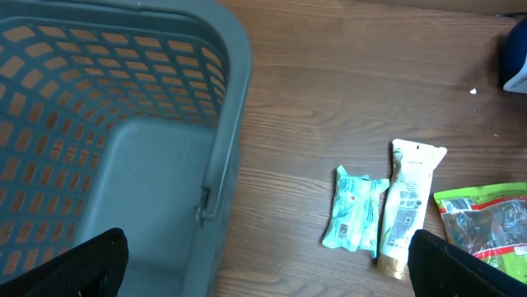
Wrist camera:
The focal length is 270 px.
Query: How far must the end effector travel sideways and vertically to aim directly at the grey plastic lattice basket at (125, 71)? Round it. Reply in plain English.
Result: In the plane perpendicular to the gripper's axis, the tool must move to align with the grey plastic lattice basket by 17cm to the left and 2cm up.
Query: In the direction the gripper is pointing, how far off is the teal packet at (354, 223)? Round it. Reply in plain English.
Result: Moving straight along its axis, the tool tip reaches the level of the teal packet at (354, 223) after 24cm.
Query: Relative to where the hand is now, is the teal packet at (354, 223) left or right? Reply in plain English.
Result: To center on the teal packet at (354, 223), the arm must translate right.
Query: fingertips to the grey plastic lattice basket, forward component along the gripper's pointing direction only? Round it. Reply in plain English.
Result: To be level with the grey plastic lattice basket, the gripper must still advance 26cm.
